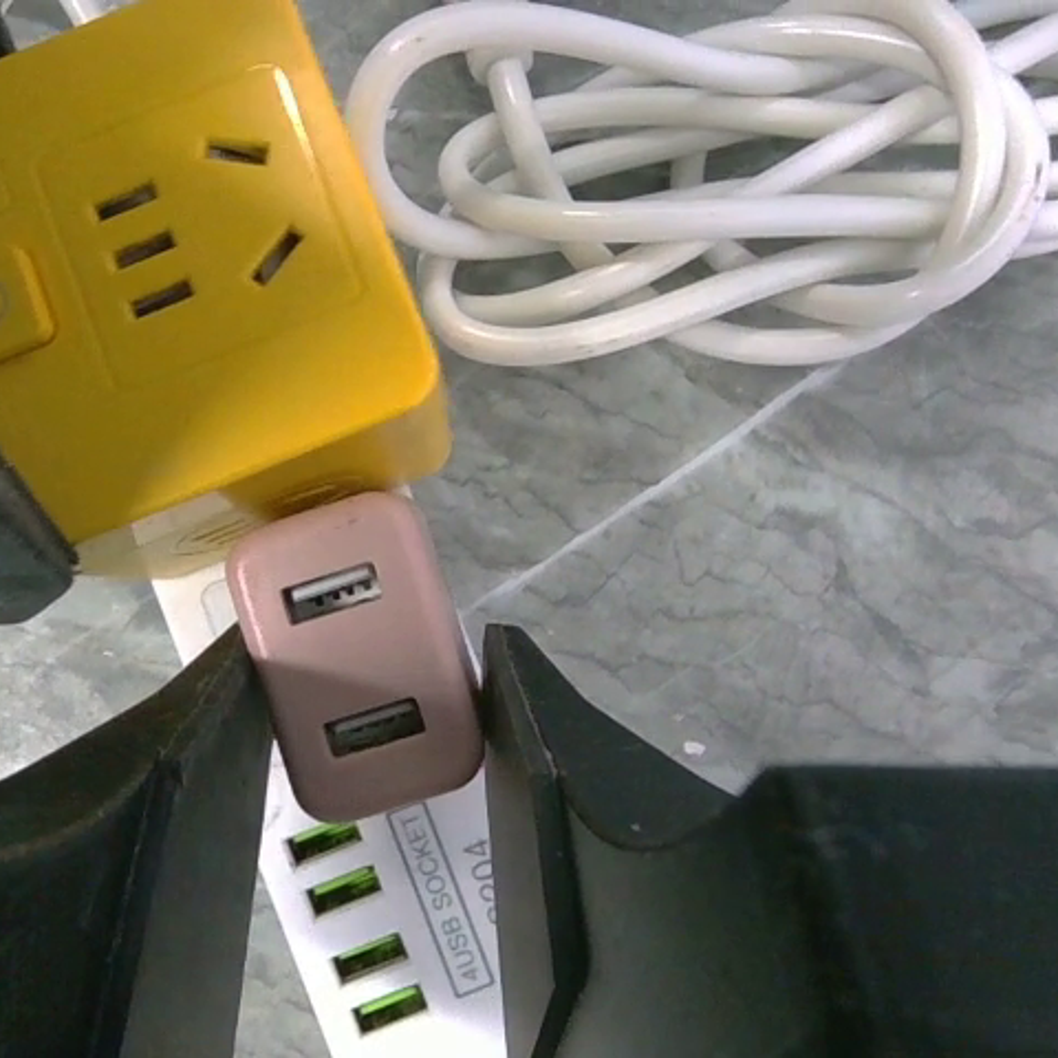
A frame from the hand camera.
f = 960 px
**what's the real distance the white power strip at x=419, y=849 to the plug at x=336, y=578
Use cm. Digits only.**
7.1

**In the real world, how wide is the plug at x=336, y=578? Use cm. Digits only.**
2.6

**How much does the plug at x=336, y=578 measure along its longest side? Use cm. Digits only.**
3.9

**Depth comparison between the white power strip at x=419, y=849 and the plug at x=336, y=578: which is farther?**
white power strip

